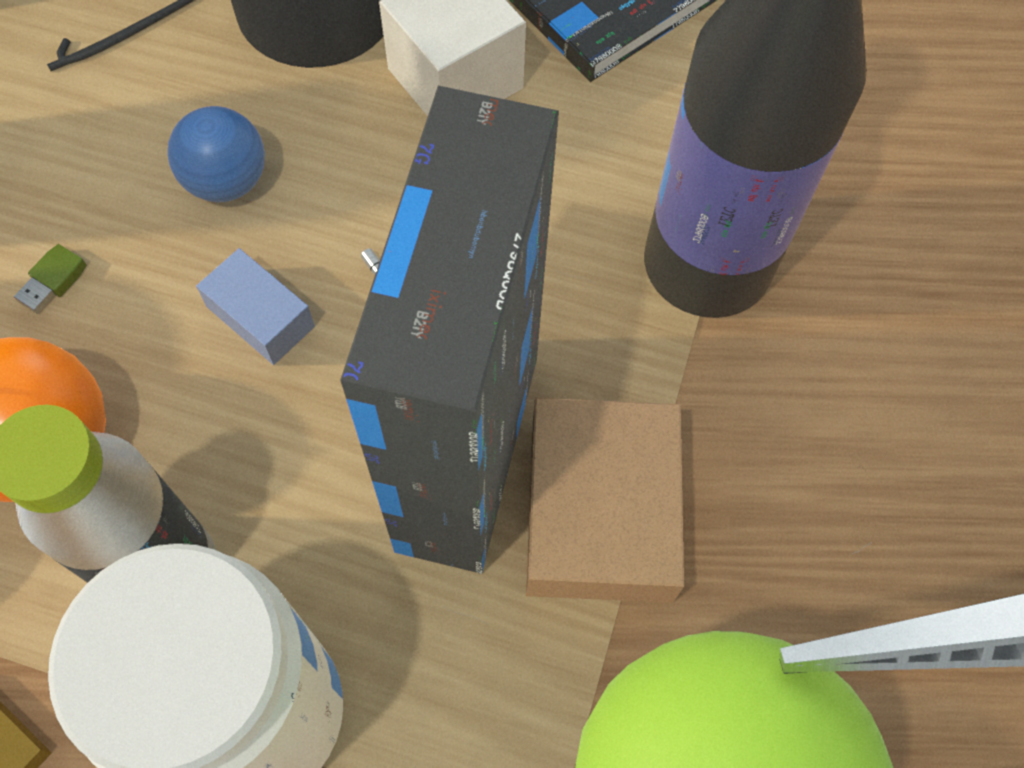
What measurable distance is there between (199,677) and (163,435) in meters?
0.185

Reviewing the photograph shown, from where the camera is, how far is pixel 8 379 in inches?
16.47

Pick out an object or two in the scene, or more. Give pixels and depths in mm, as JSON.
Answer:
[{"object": "USB stick", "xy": [50, 278], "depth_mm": 494}]

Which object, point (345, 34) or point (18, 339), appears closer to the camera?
point (18, 339)

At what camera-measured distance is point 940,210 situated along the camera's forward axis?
527 mm

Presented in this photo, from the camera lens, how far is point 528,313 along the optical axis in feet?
1.265

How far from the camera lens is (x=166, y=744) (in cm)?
30.3

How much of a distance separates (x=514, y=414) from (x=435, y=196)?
13.4 centimetres

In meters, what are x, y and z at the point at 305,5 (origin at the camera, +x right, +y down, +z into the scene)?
(-0.095, -0.174, 0.512)

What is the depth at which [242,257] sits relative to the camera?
0.485 meters

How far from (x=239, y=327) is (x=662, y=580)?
0.684 ft

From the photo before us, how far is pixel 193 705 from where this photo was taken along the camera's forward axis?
0.307 m

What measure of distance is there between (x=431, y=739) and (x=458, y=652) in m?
0.034

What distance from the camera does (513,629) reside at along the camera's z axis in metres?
0.444

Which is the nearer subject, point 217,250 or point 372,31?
point 217,250

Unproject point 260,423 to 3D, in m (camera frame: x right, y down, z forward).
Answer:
(-0.108, 0.017, 0.477)

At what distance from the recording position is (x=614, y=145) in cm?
53.7

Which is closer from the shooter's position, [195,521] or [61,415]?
[61,415]
